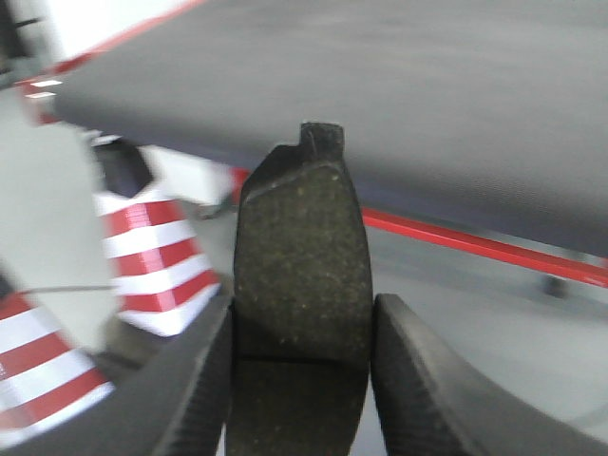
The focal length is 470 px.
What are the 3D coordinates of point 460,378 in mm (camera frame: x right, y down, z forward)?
(27, 28, 81)

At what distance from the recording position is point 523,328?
1.43 metres

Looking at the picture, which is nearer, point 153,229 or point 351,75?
point 351,75

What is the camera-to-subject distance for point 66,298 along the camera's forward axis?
156.3 centimetres

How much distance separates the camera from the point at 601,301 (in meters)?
1.49

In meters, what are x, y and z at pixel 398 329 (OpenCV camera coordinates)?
(0.020, 0.025, 0.100)

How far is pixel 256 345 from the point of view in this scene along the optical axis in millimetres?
117

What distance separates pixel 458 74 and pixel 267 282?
71.3 centimetres

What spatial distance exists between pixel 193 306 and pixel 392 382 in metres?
1.33

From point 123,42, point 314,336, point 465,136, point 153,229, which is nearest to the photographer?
point 314,336

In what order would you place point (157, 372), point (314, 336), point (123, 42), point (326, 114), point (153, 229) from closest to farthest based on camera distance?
point (157, 372) < point (314, 336) < point (326, 114) < point (123, 42) < point (153, 229)

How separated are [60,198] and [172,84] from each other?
1460mm

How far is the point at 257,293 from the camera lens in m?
0.12

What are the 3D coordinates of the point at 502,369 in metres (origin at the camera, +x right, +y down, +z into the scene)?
(0.558, 0.439, 1.331)

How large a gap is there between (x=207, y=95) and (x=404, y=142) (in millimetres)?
335

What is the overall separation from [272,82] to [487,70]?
0.34 meters

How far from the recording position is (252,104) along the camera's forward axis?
0.72 meters

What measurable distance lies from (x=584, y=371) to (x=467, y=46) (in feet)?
3.31

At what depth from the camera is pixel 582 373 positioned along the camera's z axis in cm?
130.7

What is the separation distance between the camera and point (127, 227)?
3.855 feet

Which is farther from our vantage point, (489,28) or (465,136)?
(489,28)

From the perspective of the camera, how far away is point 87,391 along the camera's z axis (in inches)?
42.83

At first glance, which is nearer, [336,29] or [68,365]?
[336,29]
